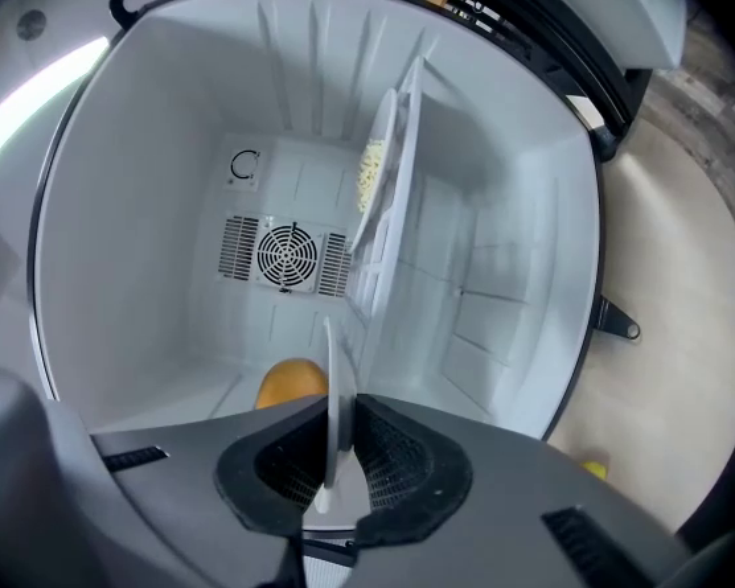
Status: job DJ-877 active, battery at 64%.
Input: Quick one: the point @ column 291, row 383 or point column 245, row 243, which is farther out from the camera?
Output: point column 245, row 243
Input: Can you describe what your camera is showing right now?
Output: I'm looking into a white fridge-like compartment with a shelf, a plate of pale yellow pieces and a rounded orange object, while my gripper holds a thin white object.
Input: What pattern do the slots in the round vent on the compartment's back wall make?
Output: Concentric rings
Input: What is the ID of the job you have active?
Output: The active job is DJ-877.
